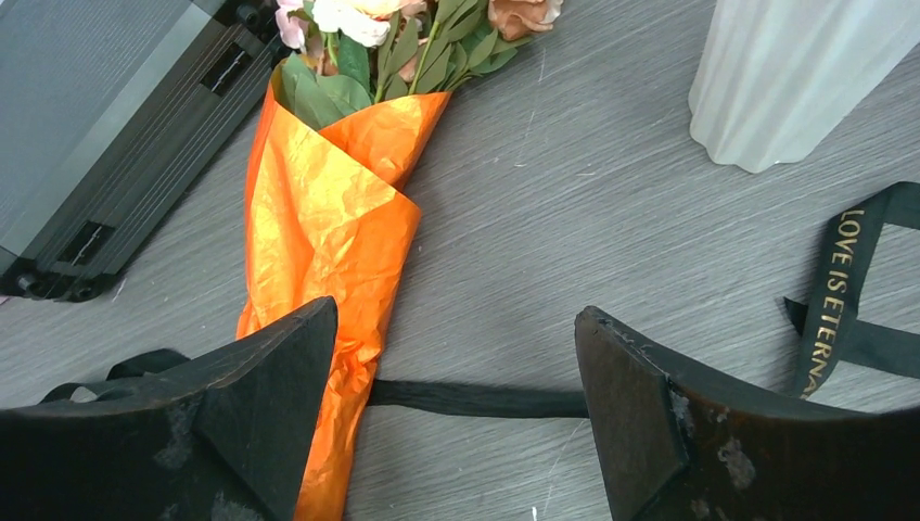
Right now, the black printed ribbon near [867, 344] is 0.25 m from the gripper tips.
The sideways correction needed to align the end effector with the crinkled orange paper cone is 0.08 m left.
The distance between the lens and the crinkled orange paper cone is 0.28 m.
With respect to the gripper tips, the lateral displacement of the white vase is 0.14 m right.
